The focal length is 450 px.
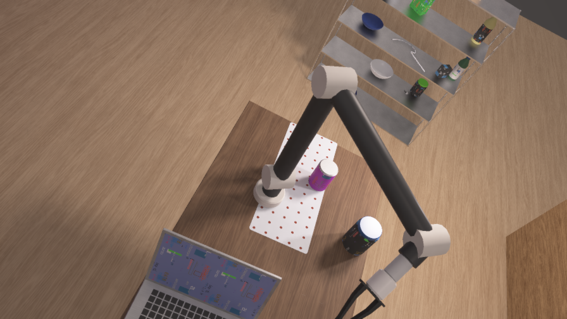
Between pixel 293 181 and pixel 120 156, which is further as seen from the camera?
pixel 120 156

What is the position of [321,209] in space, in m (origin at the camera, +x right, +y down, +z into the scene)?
(0.134, 0.177, 1.593)

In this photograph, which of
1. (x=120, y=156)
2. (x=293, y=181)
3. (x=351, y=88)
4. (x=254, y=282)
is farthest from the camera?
(x=120, y=156)

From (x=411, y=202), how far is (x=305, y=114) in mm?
357

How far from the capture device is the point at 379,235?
144.7 cm

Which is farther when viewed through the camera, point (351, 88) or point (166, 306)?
point (166, 306)

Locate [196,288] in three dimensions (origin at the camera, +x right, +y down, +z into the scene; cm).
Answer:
(-23.9, 35.6, 122.8)

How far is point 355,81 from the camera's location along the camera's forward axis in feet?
3.623

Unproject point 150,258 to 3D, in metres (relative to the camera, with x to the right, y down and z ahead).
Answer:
(-0.645, 0.482, 2.175)

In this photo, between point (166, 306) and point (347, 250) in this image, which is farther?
point (347, 250)

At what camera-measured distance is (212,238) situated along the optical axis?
1389mm

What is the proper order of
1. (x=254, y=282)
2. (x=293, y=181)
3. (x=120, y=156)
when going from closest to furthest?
(x=254, y=282), (x=293, y=181), (x=120, y=156)

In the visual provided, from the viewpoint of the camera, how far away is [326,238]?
1528mm

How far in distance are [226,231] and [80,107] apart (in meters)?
1.574

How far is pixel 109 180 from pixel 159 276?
1.268 metres

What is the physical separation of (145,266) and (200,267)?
3.548ft

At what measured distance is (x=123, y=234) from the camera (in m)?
2.199

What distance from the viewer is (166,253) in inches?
46.29

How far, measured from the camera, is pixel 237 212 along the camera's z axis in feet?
4.827

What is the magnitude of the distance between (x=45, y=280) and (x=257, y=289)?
1.261 metres

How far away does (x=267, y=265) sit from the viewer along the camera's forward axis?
4.590 feet

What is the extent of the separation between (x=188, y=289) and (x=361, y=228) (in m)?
0.567

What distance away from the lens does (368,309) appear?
1143 millimetres
